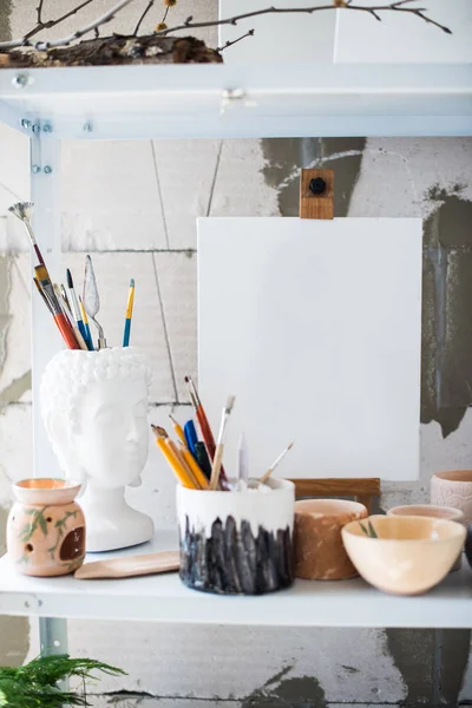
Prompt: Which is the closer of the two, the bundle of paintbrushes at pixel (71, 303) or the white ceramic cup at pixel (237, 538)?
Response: white ceramic cup

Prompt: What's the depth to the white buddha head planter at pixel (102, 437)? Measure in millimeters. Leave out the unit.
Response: 1289

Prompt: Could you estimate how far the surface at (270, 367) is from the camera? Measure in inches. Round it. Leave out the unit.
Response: 57

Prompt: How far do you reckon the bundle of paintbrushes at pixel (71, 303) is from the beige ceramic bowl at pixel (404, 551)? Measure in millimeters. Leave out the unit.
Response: 462

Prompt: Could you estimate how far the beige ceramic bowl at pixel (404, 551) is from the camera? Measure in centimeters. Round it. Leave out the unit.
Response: 115

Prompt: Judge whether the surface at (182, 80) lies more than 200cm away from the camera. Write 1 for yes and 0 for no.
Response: 0

